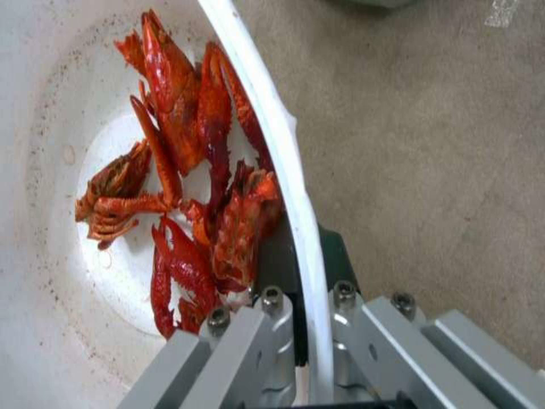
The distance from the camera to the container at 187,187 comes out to 0.160 meters.
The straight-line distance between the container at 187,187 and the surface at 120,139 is 0.063 meters.
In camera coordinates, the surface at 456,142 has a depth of 0.635 meters.
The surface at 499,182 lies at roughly 0.607 meters from the camera.
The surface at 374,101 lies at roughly 0.703 meters from the camera.
